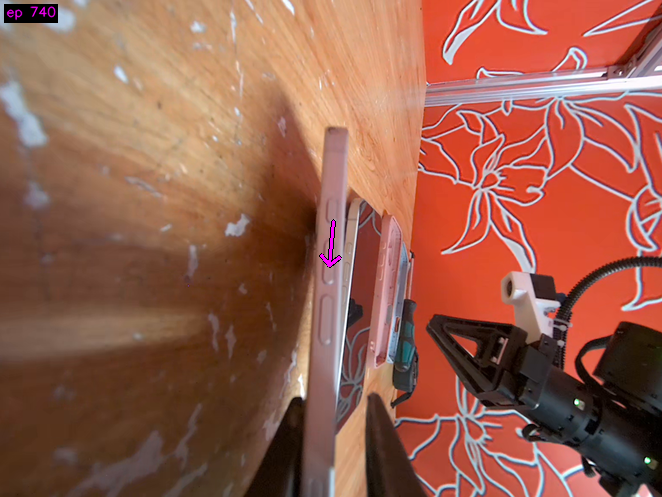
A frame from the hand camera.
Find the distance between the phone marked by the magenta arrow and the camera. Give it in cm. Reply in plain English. The picture puts the phone marked by the magenta arrow at a depth of 8.2 centimeters.
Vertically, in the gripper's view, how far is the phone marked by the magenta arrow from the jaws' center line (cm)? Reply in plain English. In the wrist view, the vertical jog that puts the tool tip in line with the phone marked by the magenta arrow is 4.6 centimeters up.
